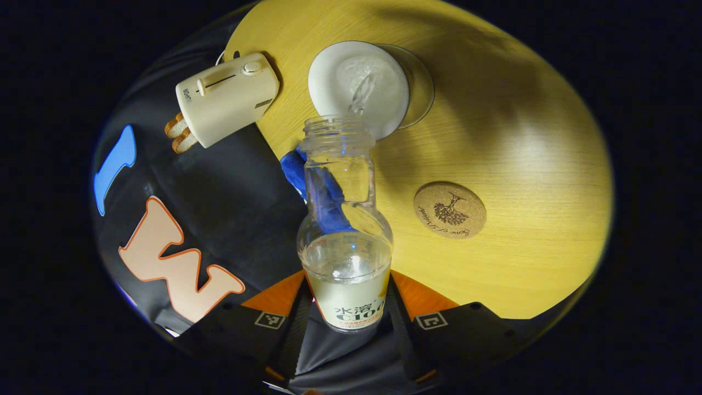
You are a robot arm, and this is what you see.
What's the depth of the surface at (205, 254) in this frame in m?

0.30

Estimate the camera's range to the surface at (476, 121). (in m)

0.10

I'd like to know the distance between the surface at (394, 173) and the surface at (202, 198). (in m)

0.43

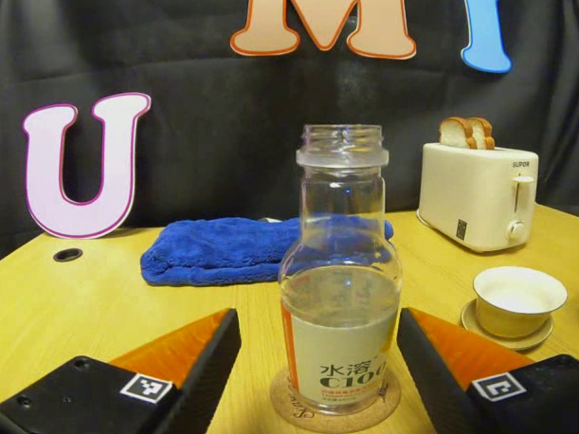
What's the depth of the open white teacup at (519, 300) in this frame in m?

0.20

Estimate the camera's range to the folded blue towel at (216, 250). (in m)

0.36

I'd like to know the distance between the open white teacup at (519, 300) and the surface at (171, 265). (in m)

0.36

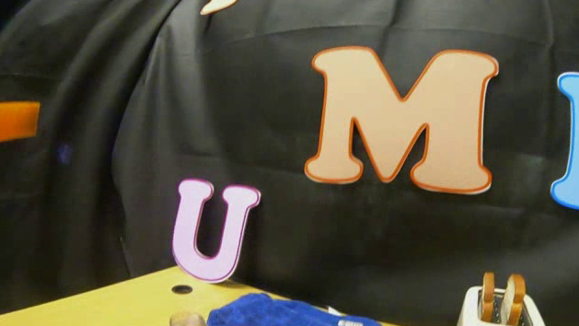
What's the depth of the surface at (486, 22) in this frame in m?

0.47

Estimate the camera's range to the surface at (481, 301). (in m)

0.32

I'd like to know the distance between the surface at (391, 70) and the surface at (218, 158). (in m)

0.50

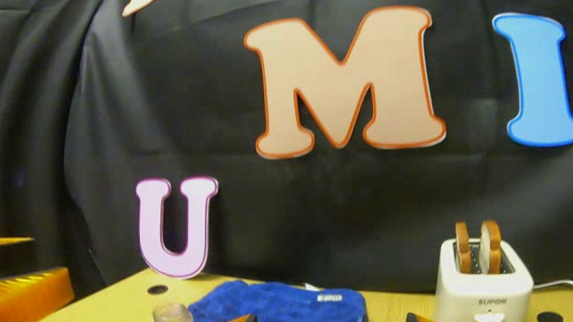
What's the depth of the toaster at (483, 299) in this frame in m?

0.25

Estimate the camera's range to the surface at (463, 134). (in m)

0.48

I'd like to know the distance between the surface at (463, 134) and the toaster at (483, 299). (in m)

0.35

